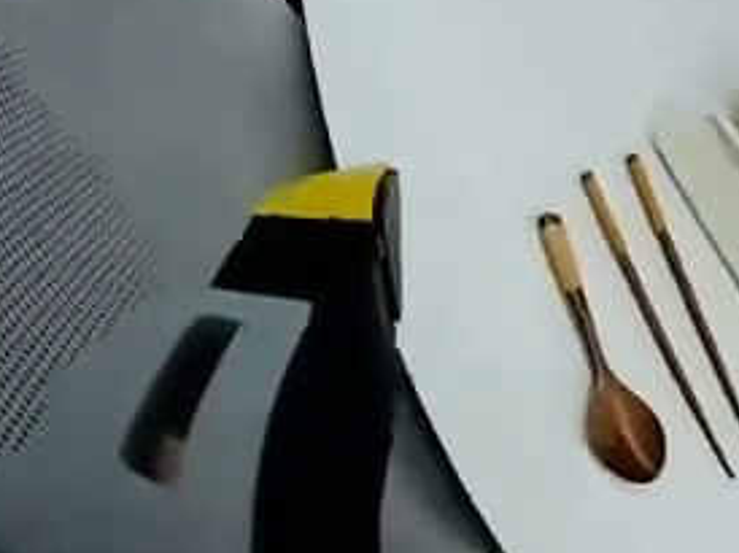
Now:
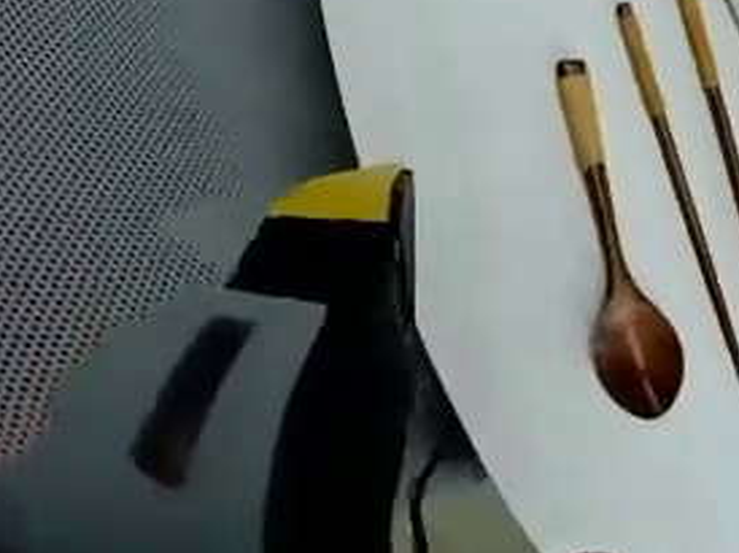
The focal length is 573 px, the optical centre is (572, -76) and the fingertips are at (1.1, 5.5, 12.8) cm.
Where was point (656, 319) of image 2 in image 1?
[638, 404]
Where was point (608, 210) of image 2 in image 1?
[588, 321]
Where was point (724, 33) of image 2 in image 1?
[668, 193]
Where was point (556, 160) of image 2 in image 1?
[541, 292]
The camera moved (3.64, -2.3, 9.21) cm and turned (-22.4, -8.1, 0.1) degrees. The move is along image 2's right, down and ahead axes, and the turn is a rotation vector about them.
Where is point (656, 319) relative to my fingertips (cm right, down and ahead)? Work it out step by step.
Same point in image 1: (638, 404)
Lens distortion: too large to triangulate
Estimated depth ≈ 21.4 cm
Right of the camera ≈ 3.8 cm
Down from the camera ≈ 18.1 cm
From the fingertips = (right, down, depth) - fingertips = (3.8, 18.1, 21.4) - (1.1, 5.5, 12.8) = (2.7, 12.6, 8.6) cm
Between the fingers? no
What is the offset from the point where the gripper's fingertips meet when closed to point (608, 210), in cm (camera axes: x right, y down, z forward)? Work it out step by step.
Same point in image 1: (588, 321)
Lens distortion: too large to triangulate
Estimated depth ≈ 24.4 cm
Right of the camera ≈ 1.7 cm
Down from the camera ≈ 13.4 cm
From the fingertips = (right, down, depth) - fingertips = (1.7, 13.4, 24.4) - (1.1, 5.5, 12.8) = (0.6, 7.9, 11.6) cm
Between the fingers? no
